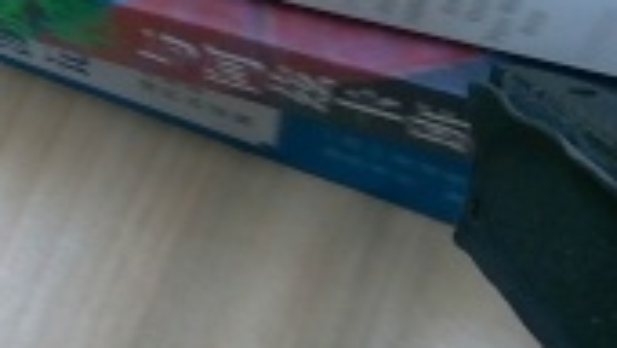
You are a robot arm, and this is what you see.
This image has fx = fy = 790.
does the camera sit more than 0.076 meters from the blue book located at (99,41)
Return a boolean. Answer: True
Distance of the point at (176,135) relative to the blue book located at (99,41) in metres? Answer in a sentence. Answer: The segment joining the blue book located at (99,41) and the point at (176,135) has a length of 0.038 meters.
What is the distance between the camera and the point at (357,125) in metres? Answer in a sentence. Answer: Looking through the camera, the point at (357,125) is about 0.118 meters away.
